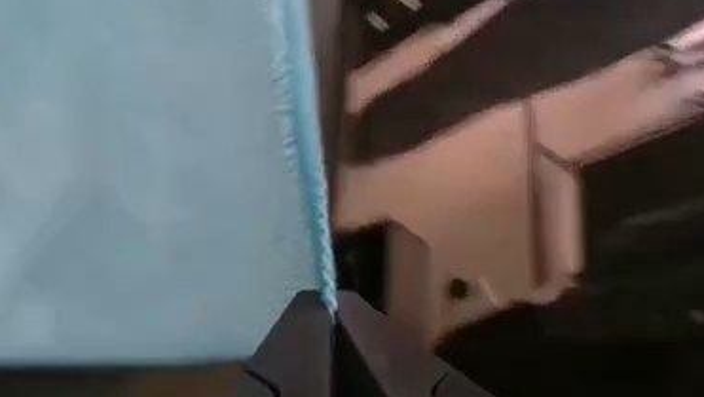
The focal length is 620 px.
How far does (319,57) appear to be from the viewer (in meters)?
0.333

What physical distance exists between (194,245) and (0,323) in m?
0.076

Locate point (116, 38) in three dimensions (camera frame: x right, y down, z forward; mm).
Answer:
(-95, -64, 238)

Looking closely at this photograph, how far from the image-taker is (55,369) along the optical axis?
0.601ft

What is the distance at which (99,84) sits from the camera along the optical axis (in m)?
0.227

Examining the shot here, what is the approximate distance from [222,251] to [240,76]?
0.080 meters

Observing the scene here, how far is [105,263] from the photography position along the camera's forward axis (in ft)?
0.678

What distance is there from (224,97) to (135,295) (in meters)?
0.095

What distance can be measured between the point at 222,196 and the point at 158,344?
2.58 inches

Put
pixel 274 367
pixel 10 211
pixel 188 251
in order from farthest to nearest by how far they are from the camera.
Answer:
1. pixel 188 251
2. pixel 10 211
3. pixel 274 367

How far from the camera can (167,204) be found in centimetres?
23.0

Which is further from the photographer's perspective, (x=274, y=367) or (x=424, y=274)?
(x=424, y=274)

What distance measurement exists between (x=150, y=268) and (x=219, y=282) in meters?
0.028

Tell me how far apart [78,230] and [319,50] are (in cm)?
17.7

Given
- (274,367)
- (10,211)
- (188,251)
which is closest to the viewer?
(274,367)

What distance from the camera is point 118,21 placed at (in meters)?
0.240

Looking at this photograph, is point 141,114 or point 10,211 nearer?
point 10,211

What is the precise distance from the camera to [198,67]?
0.846 feet

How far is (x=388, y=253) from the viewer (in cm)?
24.8

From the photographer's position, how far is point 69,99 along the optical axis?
8.52 inches

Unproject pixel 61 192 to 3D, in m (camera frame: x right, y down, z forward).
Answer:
(-0.101, -0.002, 0.204)

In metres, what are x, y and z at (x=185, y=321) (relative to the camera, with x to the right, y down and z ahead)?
(-0.062, 0.045, 0.219)
